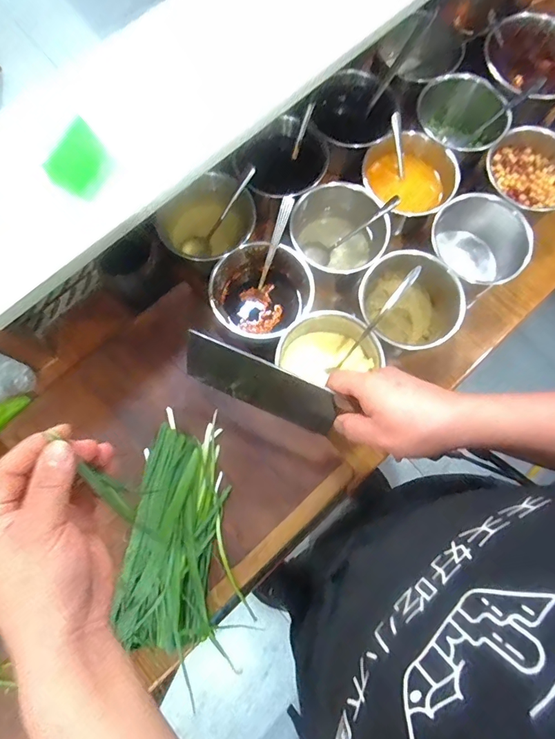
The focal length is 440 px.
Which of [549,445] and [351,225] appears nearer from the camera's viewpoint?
[549,445]

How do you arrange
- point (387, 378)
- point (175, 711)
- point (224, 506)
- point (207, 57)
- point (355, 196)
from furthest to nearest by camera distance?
point (175, 711)
point (207, 57)
point (355, 196)
point (224, 506)
point (387, 378)

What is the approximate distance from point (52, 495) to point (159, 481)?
229 millimetres

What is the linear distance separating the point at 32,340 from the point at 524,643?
0.635m

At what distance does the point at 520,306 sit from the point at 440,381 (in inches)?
6.93

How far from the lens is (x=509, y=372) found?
1.414m

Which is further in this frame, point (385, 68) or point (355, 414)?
point (385, 68)

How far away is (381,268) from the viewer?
61.7 cm

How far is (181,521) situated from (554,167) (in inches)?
27.89

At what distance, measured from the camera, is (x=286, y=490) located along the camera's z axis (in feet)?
1.838

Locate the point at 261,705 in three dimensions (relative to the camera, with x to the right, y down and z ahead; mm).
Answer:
(-43, 932, 1230)

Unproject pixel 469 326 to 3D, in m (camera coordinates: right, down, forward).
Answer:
(0.281, -0.063, 0.649)

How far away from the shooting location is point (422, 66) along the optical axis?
74.1 cm

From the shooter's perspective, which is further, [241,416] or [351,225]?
[351,225]

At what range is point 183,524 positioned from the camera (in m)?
0.512

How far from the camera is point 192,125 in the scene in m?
1.014

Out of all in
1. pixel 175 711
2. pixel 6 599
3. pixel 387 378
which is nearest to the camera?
pixel 6 599

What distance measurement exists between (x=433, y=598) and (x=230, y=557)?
33.0cm

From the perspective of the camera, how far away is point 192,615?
49.2 centimetres

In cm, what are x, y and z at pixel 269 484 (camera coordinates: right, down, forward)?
(-1.0, 14.6, 56.0)

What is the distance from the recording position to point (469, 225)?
0.651 m

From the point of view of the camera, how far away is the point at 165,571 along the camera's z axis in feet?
1.612

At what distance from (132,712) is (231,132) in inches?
43.29
